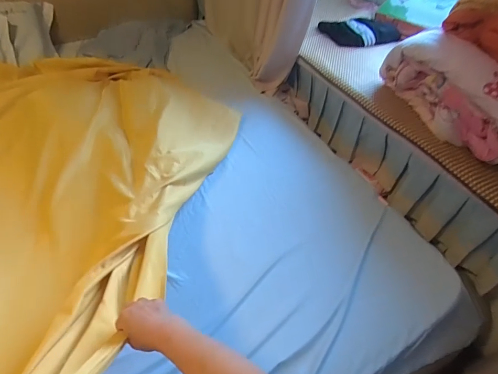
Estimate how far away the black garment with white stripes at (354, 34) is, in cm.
156.4
